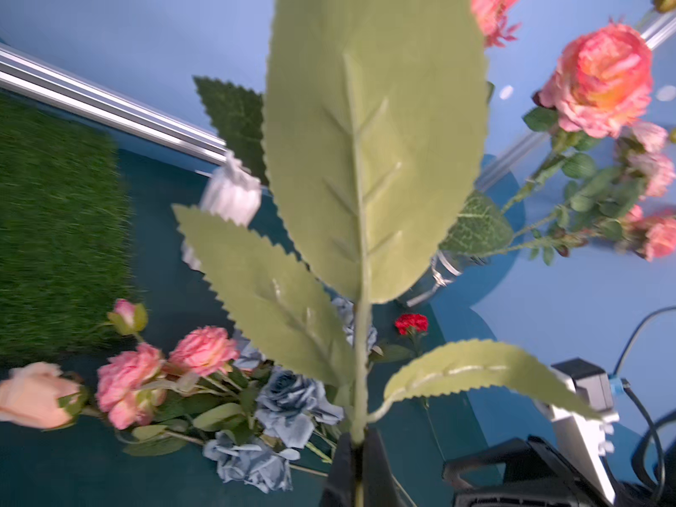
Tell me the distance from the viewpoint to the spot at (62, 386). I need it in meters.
It's about 0.25 meters away.
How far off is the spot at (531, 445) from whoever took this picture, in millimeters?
229 millimeters, roughly.
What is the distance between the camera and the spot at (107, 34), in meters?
Somewhere near 0.36 meters.
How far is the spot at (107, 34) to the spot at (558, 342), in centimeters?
That's roughly 86 centimeters.
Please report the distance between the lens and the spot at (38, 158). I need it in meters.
Its depth is about 0.35 meters.
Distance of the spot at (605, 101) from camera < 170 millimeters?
No.
